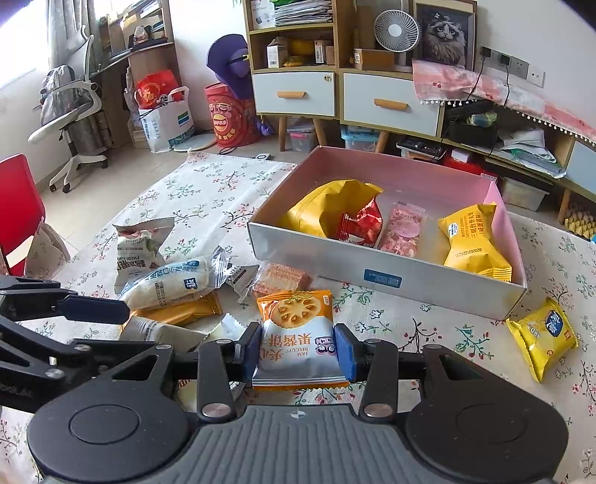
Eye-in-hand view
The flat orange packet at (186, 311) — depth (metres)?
approximately 0.228 metres
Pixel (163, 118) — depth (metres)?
approximately 1.297 metres
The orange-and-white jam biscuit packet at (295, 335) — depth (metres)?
approximately 0.134 metres
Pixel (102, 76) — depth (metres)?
approximately 1.314 metres
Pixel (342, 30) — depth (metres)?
approximately 0.738 metres
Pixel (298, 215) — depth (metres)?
approximately 0.261 metres
